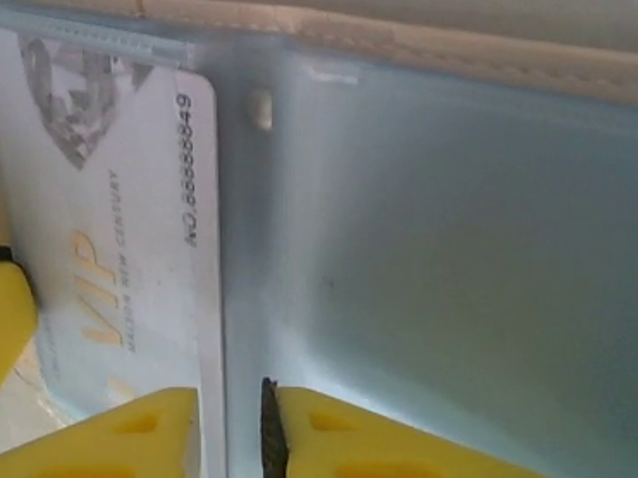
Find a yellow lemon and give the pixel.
yellow lemon not visible
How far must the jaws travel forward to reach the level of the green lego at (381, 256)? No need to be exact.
no green lego visible
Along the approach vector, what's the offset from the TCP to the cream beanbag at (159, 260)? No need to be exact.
no cream beanbag in this image
